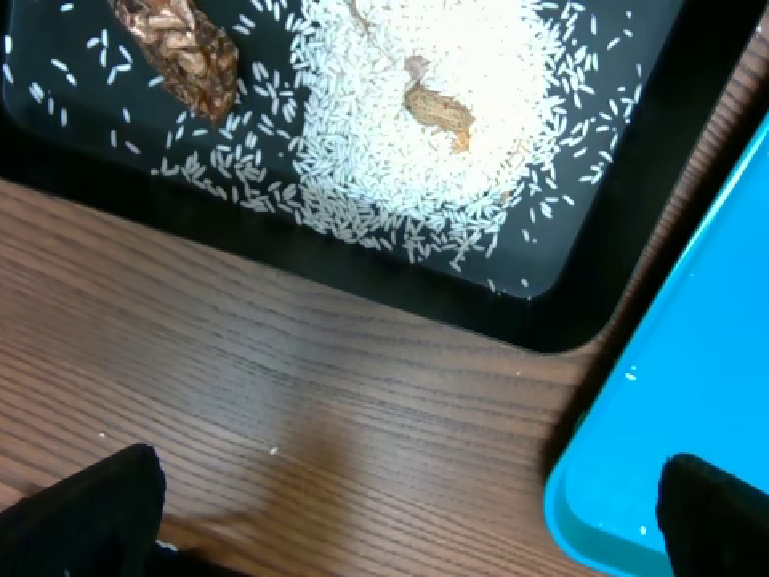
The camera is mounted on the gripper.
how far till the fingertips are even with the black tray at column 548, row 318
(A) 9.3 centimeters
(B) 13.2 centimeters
B
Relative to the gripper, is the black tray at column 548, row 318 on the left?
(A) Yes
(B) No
B
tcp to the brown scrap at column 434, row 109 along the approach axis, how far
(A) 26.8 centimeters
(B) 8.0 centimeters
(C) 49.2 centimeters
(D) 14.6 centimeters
D
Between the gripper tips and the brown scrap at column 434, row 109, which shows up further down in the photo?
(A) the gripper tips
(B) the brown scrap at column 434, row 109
A
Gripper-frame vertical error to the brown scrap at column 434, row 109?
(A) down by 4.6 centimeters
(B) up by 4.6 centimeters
B
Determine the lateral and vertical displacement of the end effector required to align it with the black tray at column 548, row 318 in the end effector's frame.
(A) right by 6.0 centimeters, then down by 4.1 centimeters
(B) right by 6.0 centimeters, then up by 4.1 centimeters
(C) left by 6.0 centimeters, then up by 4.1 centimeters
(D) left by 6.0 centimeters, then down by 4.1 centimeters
A
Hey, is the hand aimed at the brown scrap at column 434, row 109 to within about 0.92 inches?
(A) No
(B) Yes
A
